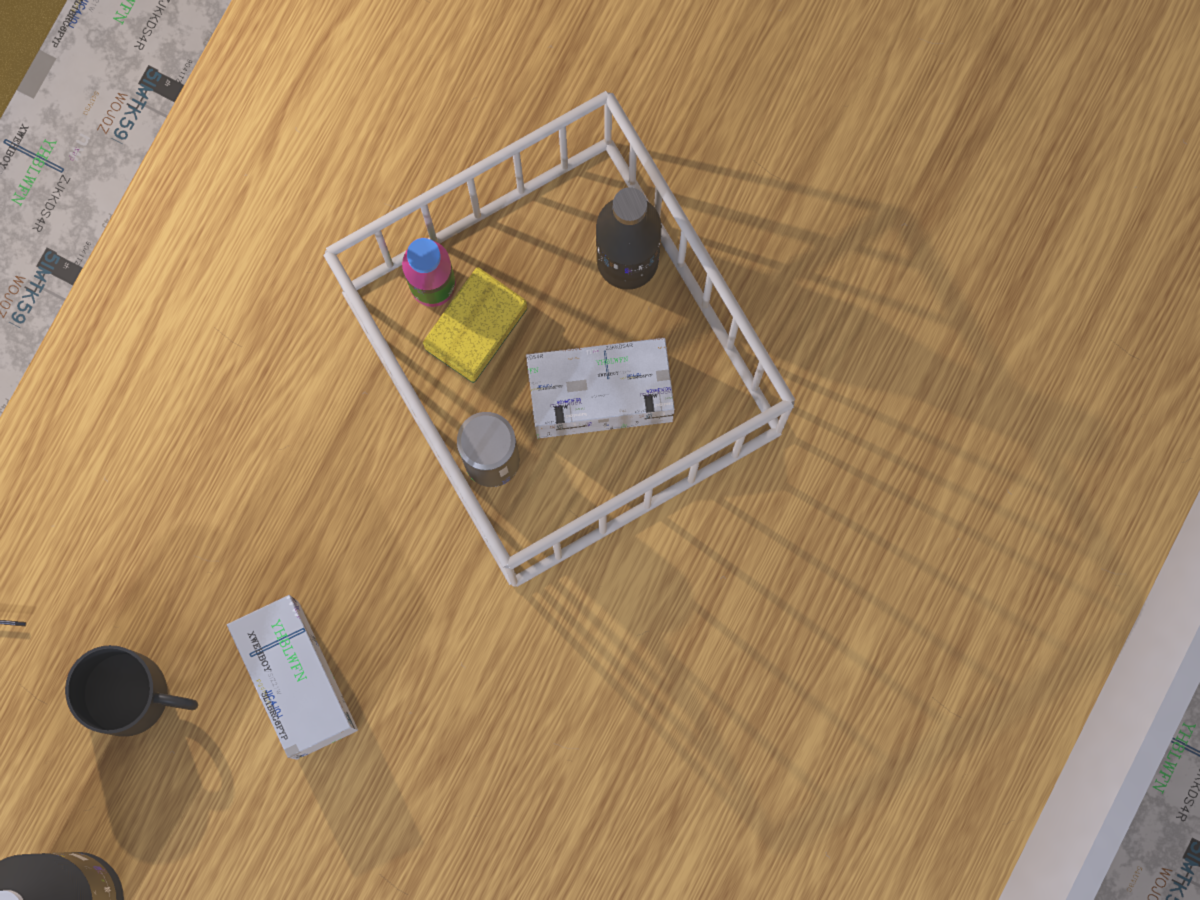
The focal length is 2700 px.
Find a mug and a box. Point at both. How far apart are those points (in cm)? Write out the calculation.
Mug: pixel (119, 691), depth: about 253.8 cm
Box: pixel (600, 388), depth: about 250.2 cm
Difference in the image plane: about 53.3 cm
Depth difference = 253.8 - 250.2 = 3.6 cm
Straight-line distance = sqrt(difference in the image plane^2 + depth difference^2) = sqrt(53.3^2 + 3.6^2) = 53.4 cm
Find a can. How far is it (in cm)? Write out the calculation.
Pixel: (488, 449)
Edges: (461, 456), (516, 442)
Apparent span = sqrt((516 - 461)^2 + (456 - 442)^2) = 57 px
Physical span: about 5.1 cm
Depth = focal length * physical span / apparent span = 2700 * 5.1 / 57 = 241.6 cm
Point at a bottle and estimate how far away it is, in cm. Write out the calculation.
Pixel: (429, 272)
Edges: (406, 279), (451, 264)
Apparent span = sqrt((451 - 406)^2 + (279 - 264)^2) = 47 px
Physical span: about 4.4 cm
Depth = focal length * physical span / apparent span = 2700 * 4.4 / 47 = 252.8 cm
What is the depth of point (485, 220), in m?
2.60
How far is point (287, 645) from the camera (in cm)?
247.2
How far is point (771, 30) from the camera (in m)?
2.63
